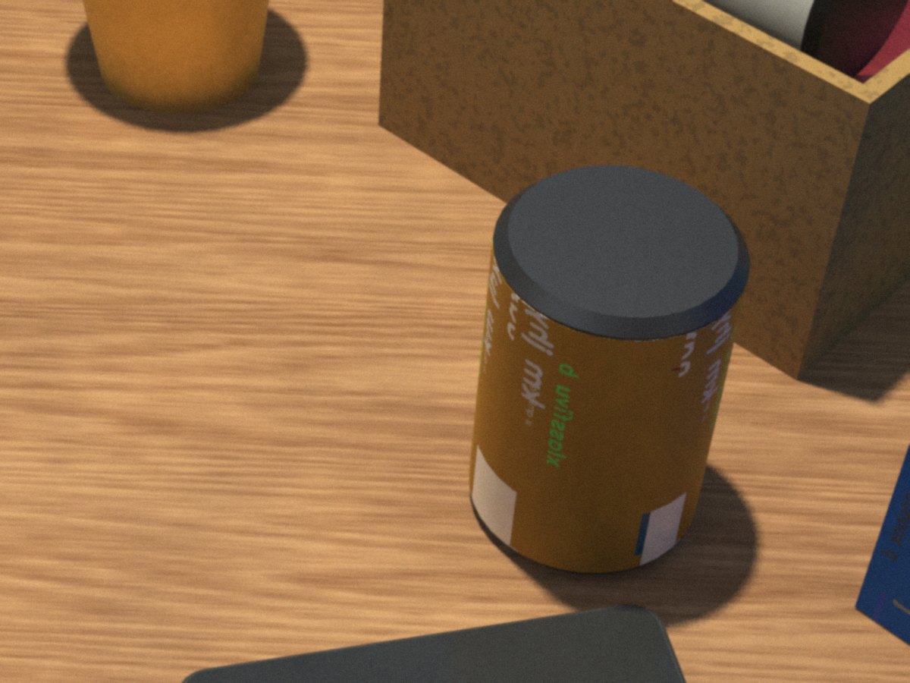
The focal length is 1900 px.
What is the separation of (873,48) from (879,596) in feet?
0.73

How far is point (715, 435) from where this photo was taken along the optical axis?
641mm

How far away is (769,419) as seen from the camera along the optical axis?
0.65m

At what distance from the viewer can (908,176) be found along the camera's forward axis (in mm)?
643

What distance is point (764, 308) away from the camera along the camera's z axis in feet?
2.15

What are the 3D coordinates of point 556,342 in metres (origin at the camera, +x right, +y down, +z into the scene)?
(0.028, 0.000, 0.527)

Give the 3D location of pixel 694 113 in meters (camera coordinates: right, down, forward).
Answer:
(0.079, -0.076, 0.632)

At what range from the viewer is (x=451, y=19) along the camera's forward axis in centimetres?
69.0

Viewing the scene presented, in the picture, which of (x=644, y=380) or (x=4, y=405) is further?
(x=4, y=405)

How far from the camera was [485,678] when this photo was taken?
55.4 centimetres

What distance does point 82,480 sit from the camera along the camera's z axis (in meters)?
0.61

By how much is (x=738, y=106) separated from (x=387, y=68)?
165 mm

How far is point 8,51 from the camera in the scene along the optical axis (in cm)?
77.1

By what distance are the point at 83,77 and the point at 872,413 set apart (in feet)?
1.11

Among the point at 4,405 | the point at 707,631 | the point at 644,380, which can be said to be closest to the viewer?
the point at 644,380

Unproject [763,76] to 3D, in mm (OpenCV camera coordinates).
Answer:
(98, -84, 603)

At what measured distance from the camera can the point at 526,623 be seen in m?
0.57

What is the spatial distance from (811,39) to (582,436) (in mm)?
192

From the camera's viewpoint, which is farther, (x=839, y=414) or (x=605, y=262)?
(x=839, y=414)

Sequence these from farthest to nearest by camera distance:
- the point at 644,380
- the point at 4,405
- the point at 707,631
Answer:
1. the point at 4,405
2. the point at 707,631
3. the point at 644,380

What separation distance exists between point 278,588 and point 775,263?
0.20m

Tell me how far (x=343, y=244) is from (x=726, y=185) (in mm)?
146
